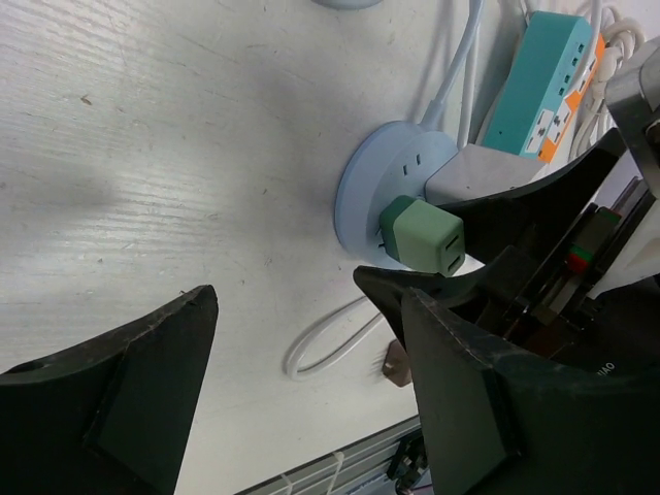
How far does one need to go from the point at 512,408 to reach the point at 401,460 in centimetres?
55.1

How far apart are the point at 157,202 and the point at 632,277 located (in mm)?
186

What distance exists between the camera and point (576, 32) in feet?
0.922

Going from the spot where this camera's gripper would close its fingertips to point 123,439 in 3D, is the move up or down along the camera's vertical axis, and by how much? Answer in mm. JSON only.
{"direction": "down", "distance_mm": 22}

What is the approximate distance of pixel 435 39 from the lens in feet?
0.861

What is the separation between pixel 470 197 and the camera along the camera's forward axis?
0.814 ft

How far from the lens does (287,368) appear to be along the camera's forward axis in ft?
0.982

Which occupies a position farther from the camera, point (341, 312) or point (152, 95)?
point (341, 312)

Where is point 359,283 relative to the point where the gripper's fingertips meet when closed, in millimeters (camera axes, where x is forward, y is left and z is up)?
(81, -26, -1)

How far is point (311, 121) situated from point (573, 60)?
0.758ft

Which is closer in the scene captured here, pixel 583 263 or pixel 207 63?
pixel 583 263

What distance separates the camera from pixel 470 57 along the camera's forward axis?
0.268 meters

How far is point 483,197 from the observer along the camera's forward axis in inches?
9.00

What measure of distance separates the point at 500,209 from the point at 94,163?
195 mm

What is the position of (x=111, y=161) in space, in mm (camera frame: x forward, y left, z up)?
(166, 87, 37)

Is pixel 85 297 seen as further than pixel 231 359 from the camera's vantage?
No

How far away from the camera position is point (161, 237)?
0.635 feet

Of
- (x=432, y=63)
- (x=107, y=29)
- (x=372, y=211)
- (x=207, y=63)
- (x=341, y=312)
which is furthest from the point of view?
(x=341, y=312)

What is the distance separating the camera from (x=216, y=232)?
0.698 feet

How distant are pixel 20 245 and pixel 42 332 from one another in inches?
1.67

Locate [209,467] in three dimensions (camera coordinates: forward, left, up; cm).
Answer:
(28.8, 8.1, -15.5)

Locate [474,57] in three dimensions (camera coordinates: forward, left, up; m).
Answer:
(0.266, -0.101, 0.129)

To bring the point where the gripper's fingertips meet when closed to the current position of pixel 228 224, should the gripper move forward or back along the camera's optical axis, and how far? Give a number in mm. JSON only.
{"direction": "forward", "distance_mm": 67}

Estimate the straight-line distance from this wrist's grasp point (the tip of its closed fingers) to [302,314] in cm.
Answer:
14.1

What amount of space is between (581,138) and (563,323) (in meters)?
0.455

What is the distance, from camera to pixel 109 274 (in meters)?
0.184

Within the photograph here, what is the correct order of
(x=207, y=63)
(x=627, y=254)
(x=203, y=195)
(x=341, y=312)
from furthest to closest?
(x=341, y=312), (x=203, y=195), (x=207, y=63), (x=627, y=254)
